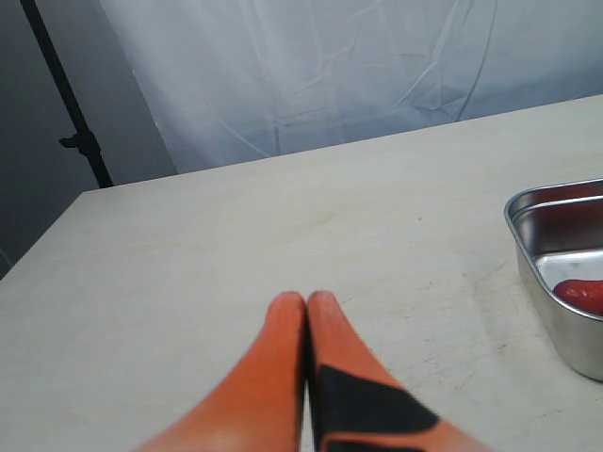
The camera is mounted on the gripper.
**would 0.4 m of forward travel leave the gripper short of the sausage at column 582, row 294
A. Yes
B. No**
B

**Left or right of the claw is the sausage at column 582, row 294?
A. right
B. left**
A

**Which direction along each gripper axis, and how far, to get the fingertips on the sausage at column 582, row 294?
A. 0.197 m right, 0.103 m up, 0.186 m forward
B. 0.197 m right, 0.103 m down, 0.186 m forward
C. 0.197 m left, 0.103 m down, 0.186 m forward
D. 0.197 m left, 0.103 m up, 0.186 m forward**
B

